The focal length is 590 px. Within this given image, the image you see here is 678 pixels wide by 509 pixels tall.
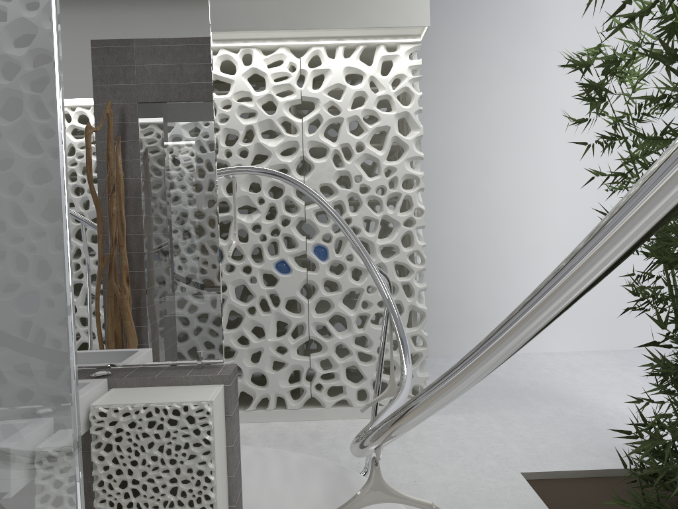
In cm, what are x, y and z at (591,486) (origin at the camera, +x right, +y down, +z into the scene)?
(158, 145, 368)

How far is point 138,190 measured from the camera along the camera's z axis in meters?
2.61

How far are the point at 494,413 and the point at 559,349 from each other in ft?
8.84

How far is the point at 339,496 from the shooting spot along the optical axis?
321cm

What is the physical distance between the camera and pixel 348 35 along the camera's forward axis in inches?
186

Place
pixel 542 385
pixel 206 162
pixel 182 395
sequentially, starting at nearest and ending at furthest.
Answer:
pixel 182 395
pixel 206 162
pixel 542 385

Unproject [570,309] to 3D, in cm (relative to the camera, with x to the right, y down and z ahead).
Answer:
(286, 67, 725)

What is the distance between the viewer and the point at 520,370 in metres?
6.43

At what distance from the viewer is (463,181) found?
282 inches

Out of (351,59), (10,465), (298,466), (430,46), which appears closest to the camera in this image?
(10,465)

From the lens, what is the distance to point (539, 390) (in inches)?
222

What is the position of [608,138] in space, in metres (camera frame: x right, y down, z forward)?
(1.42, -0.61, 3.10)

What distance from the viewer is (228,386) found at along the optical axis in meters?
2.53

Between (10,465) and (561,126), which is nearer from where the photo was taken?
(10,465)

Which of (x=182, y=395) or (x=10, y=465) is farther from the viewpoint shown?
(x=182, y=395)

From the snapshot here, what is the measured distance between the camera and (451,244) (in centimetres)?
718

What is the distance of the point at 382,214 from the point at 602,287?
380 cm

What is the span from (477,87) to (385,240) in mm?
3170

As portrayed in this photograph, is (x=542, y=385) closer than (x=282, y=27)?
No

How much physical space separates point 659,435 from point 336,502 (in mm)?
1680

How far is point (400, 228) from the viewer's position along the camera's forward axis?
16.1 feet

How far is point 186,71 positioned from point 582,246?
2.18 meters

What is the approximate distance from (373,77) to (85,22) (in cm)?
270
